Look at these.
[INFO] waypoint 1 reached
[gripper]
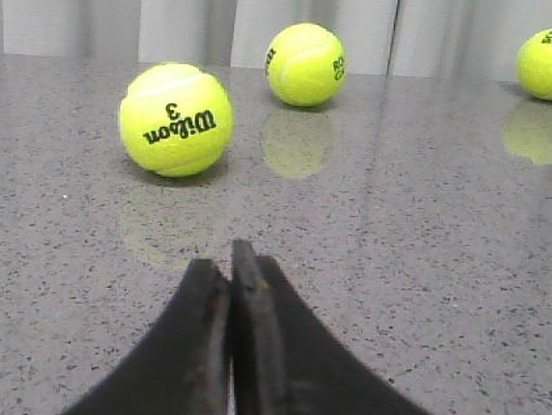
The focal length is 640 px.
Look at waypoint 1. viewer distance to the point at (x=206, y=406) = 0.07 metres
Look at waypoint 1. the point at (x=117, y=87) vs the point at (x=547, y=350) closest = the point at (x=547, y=350)
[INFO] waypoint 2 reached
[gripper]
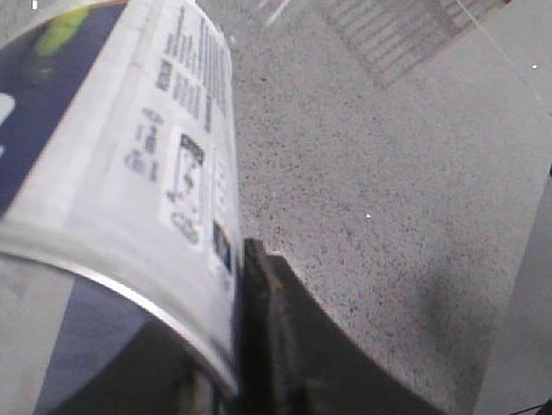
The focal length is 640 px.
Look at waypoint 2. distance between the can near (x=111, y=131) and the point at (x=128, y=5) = 0.07 metres
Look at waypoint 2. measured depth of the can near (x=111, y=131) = 0.11 metres
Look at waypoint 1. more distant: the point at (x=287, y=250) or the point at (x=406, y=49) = the point at (x=406, y=49)
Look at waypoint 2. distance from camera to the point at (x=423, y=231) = 0.52 metres
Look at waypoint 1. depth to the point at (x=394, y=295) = 0.30 metres
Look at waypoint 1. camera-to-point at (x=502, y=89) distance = 0.64 metres
